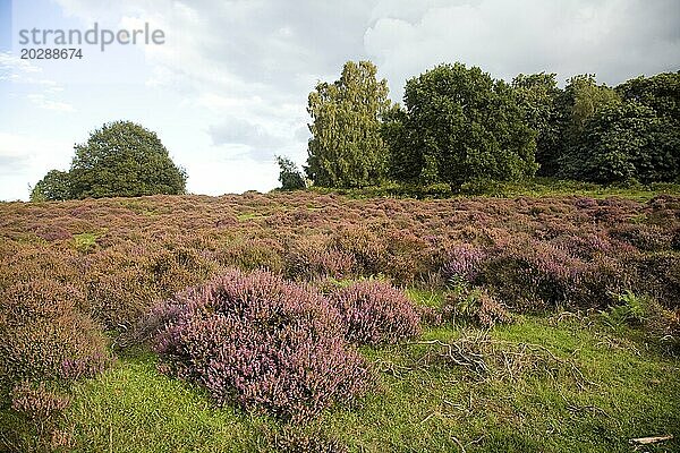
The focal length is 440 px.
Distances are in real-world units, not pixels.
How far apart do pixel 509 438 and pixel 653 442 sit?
101cm

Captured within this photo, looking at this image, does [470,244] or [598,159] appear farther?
[598,159]

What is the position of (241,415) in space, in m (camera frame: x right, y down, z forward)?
(-0.76, 1.46, 3.45)

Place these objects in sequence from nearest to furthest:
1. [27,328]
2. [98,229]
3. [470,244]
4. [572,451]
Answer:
[572,451]
[27,328]
[470,244]
[98,229]

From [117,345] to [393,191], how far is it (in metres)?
27.4

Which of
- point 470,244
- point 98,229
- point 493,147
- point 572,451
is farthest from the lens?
point 493,147

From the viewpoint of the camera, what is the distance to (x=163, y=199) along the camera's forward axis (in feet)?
95.2

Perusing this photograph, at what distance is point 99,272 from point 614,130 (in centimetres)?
3472

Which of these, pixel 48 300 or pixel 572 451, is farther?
pixel 48 300

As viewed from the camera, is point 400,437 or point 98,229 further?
point 98,229

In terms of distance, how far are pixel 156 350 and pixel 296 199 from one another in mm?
23437

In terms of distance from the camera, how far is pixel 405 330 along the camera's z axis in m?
4.80

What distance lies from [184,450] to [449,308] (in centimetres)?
340

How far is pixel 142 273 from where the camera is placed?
6367 millimetres

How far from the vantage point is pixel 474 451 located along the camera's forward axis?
311cm

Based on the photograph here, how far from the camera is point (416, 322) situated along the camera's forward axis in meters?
4.89

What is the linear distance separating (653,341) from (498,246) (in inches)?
117

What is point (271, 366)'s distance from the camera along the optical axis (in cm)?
370

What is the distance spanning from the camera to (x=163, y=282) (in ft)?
20.0

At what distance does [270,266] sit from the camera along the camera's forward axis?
748cm

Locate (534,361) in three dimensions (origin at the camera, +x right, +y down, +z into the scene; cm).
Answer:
(186, 129, 425)

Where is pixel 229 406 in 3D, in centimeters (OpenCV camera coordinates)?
(-88, 143, 354)

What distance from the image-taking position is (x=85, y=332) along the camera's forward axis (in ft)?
14.9
